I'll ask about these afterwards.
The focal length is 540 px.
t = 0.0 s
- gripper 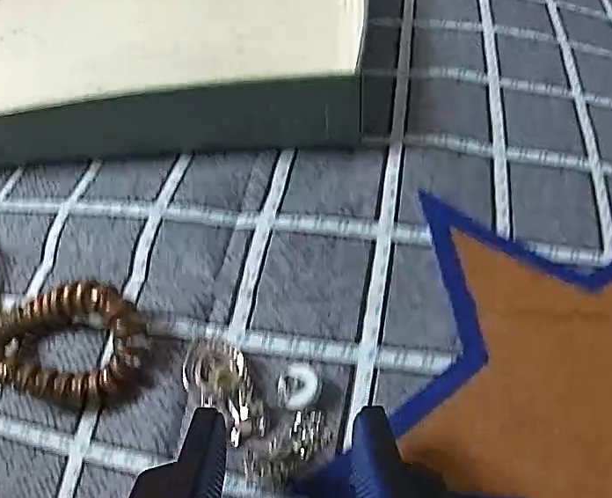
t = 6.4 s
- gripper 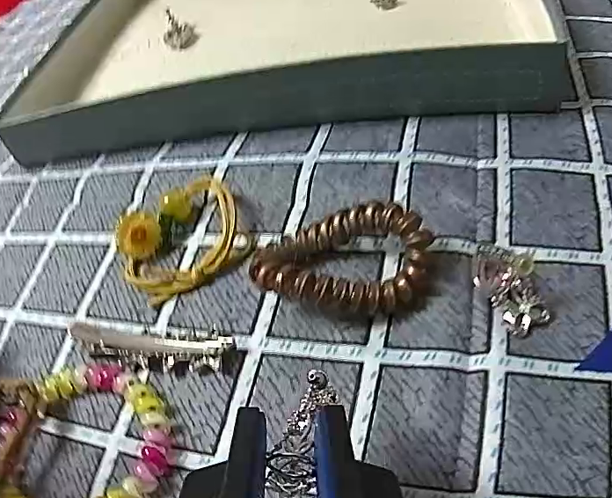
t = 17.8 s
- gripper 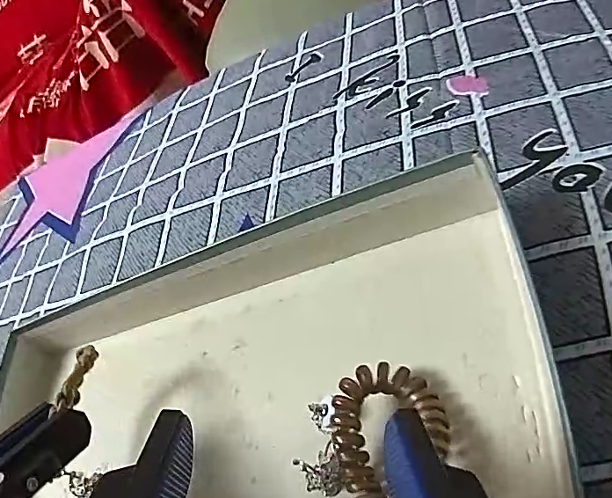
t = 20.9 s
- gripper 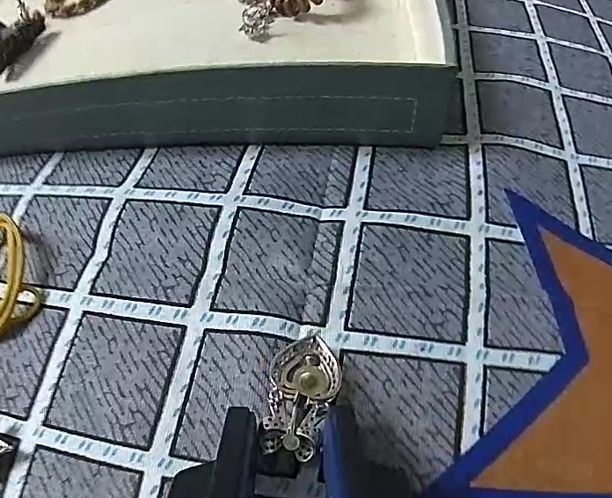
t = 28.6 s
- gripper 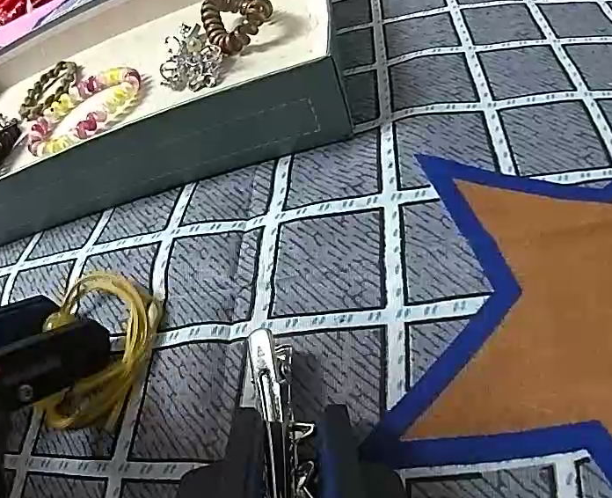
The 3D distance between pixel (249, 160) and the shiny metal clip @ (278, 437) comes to 11.5 cm.
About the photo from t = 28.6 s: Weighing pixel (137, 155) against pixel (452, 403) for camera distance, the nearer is pixel (452, 403).
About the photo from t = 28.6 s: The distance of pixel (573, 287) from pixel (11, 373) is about 15.3 cm.
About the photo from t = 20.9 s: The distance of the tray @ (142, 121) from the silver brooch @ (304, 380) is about 10.9 cm.
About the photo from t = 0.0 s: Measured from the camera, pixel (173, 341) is 15.9 cm away.
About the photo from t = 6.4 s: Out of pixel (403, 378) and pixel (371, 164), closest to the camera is pixel (403, 378).
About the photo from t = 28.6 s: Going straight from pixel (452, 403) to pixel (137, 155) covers 14.4 cm.
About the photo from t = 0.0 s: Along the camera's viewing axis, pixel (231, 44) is 24.1 cm out.
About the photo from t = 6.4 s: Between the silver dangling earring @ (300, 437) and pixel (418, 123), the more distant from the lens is pixel (418, 123).
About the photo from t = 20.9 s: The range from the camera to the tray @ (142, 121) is 18.3 cm.
